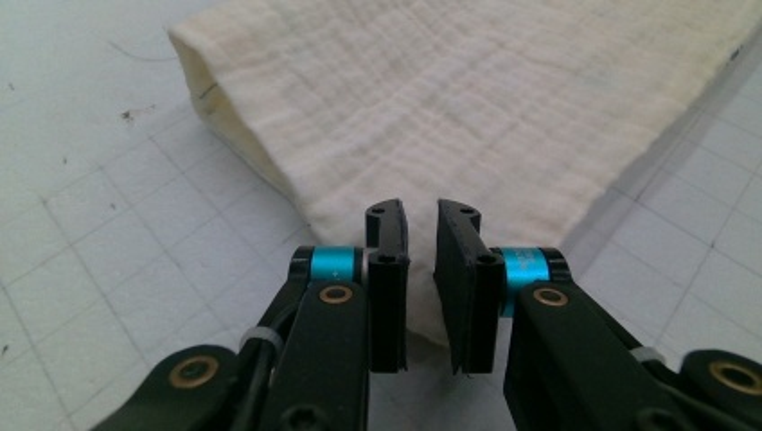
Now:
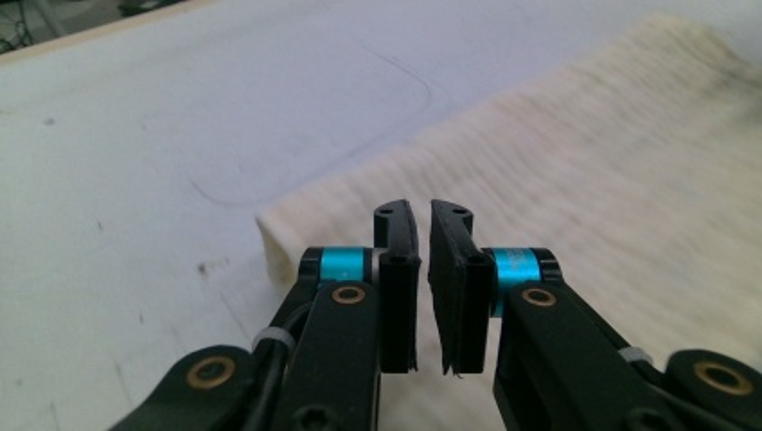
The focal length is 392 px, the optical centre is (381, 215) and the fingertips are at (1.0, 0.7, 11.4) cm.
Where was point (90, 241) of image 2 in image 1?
[4, 98]
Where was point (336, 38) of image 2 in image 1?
out of view
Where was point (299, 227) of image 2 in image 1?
[212, 36]
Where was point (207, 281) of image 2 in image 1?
[133, 125]
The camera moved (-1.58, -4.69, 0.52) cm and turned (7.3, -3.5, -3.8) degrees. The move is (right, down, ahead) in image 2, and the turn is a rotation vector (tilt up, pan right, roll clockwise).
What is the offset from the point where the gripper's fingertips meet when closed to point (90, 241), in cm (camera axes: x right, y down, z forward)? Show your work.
Same point in image 1: (4, 98)
Lens distortion: small
With the camera's turn undone = (4, 98) rotated by (-7.3, 3.5, 3.8) degrees = (64, 134)
Parallax in y = 134 - 241 = -107 px
Pixels from centre = 134 - 215 = -81 px
Depth = (focal length * move down - pixels from centre * move ahead) / parallax = (392 * (-4.69) - (-81) * 0.52) / (-107) = (-1838.48 - (-42.12)) / (-107) = -1796.36 / (-107) = 16.8 cm
Right of the camera = (x - centre x) * depth / focal length = (90 - 381) * 16.8 / 392 = -12.5 cm
Down from the camera = (y - centre y) * depth / focal length = (241 - 215) * 16.8 / 392 = 1.1 cm
Offset = (right, down, depth) - fingertips = (-12.5, 1.1, 16.8) - (1.0, 0.7, 11.4) = (-13.5, 0.4, 5.4) cm
Would the fingertips close on that exact spot? no
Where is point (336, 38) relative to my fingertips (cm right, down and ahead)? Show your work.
Same point in image 1: out of view, so can't triangulate
Depth ~ 28.0 cm
Right of the camera = (x - centre x) * depth / focal length = (336 - 381) * 28.0 / 392 = -3.2 cm
Down from the camera = (y - centre y) * depth / focal length = (38 - 215) * 28.0 / 392 = -12.6 cm
Offset = (right, down, depth) - fingertips = (-3.2, -12.6, 28.0) - (1.0, 0.7, 11.4) = (-4.2, -13.3, 16.6) cm
Would the fingertips close on that exact spot? no
